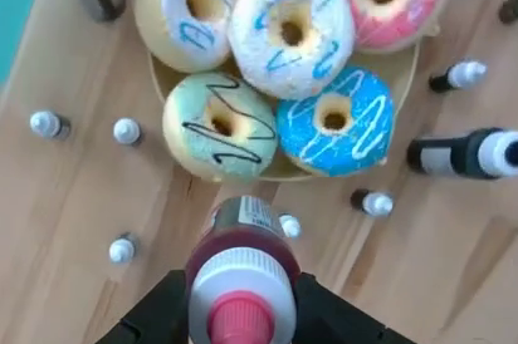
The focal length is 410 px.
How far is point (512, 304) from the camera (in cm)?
36.6
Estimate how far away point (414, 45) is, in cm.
29.2
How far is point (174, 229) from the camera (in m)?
0.33
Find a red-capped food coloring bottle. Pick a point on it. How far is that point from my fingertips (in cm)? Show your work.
Where the fingertips would meet: pixel (252, 296), depth ~ 11.0 cm
Red-capped food coloring bottle: pixel (243, 270), depth ~ 9.0 cm
Forward = object depth - fingertip depth = 9.0 - 11.0 = -2.0 cm
Right of the fingertips ~ -0.4 cm
Down from the fingertips ~ -0.9 cm
Distance = sqrt(forward**2 + right**2 + down**2) = sqrt((-2.0)**2 + (-0.4)**2 + (-0.9)**2) = 2.2 cm
